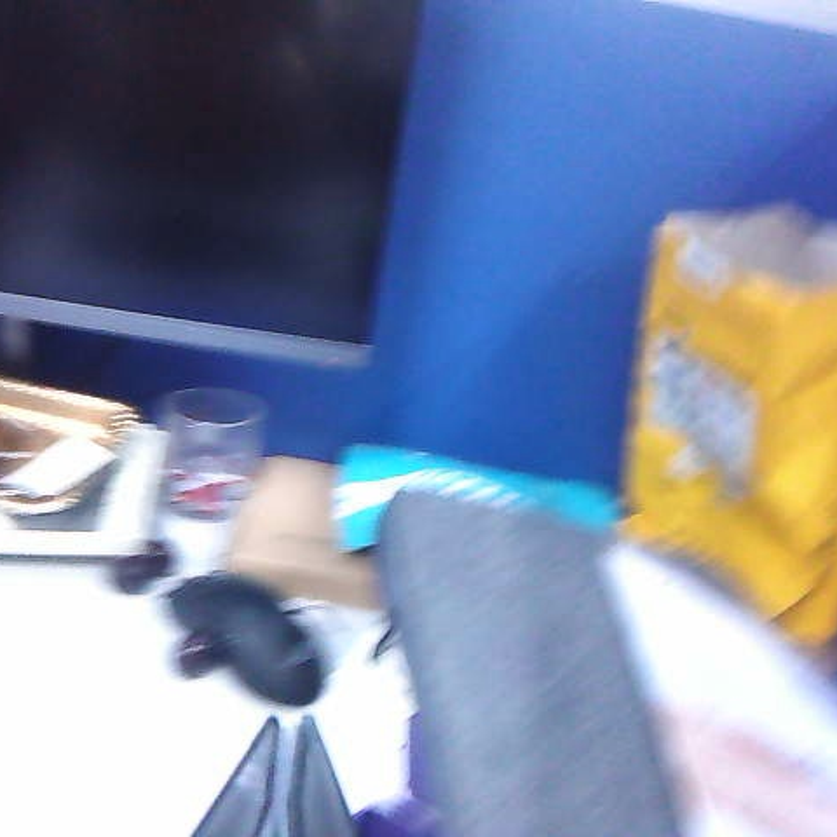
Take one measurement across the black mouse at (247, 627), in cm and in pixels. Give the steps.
Actual size: about 5.5 cm
Edges: (234, 669), (262, 585)
Apparent size = sqrt((262 - 234)^2 + (669 - 585)^2) = 89 px
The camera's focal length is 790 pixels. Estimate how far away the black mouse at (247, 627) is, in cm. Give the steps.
Distance from the camera = focal length * actual size / apparent size = 790 * 5.5 / 89 = 48.8 cm
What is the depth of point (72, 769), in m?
0.41
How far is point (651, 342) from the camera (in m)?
0.61
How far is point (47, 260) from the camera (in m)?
0.55
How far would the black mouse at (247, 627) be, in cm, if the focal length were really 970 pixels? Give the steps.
Distance from the camera = focal length * actual size / apparent size = 970 * 5.5 / 89 = 59.9 cm
